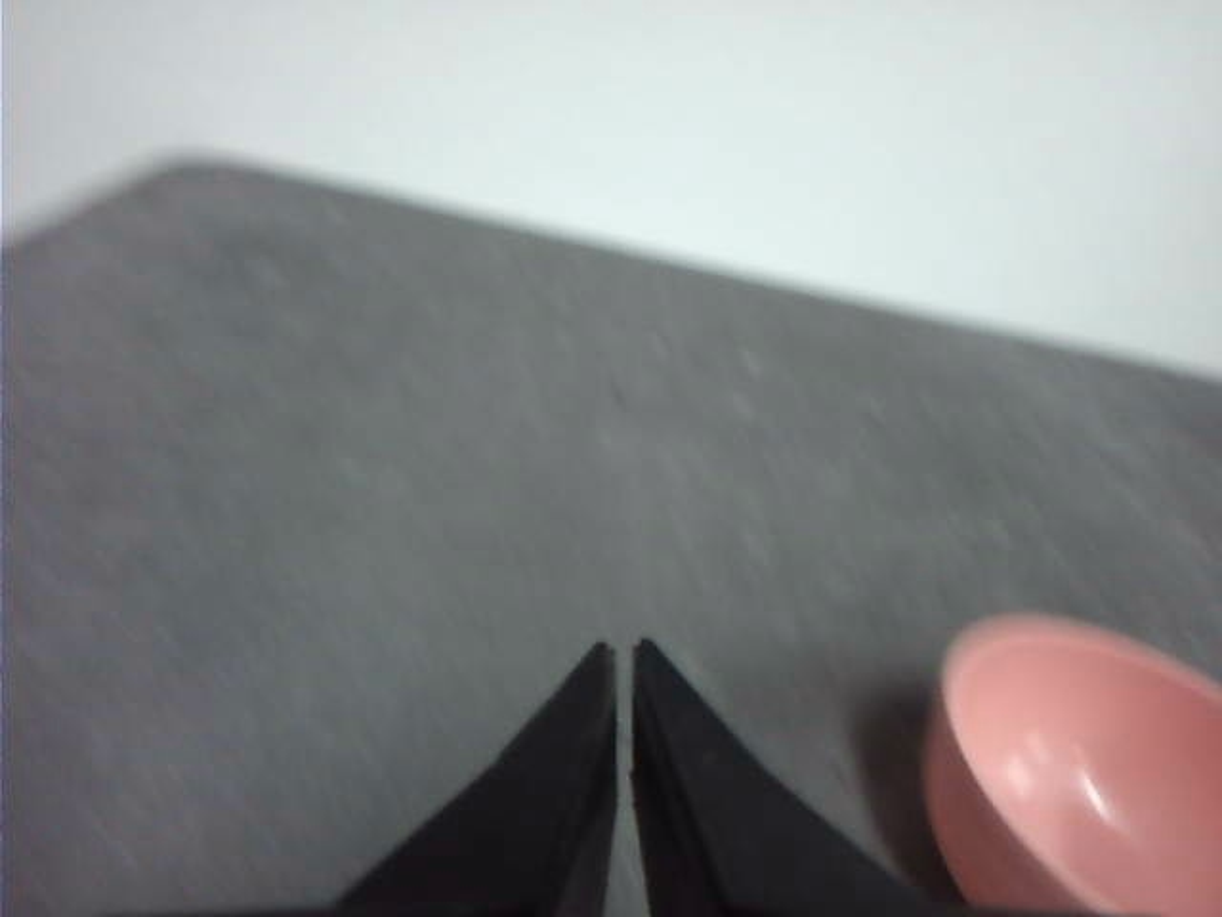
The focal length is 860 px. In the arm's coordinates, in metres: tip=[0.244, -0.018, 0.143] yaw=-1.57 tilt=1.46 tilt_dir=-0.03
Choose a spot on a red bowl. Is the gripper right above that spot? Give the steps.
Red bowl: at (1070, 774)
Going straight down, the gripper lands: below the image
Gap right in the image ≈ 0.172 m
Gap up in the image ≈ 0.111 m
Image right, in the arm's axes = (cos(yaw), sin(yaw)) = (cos(-1.57), sin(-1.57)) = (0.001, -1.000)
Image up, in the arm's axes = (-sin(yaw), cos(yaw)) = (1.000, 0.001)
Move = gap right · image right + gap up · image up = 0.172 · (0.001, -1.000) + 0.111 · (1.000, 0.001) = (0.111, -0.172) m
Goal = tip + move = (0.244, -0.018) + (0.111, -0.172) = (0.355, -0.190) m
Length of the move = √(0.111² + (-0.172)²) = 0.205 m
Lined up (within 0.02 m)? 0.205 ≥ 0.02, so no
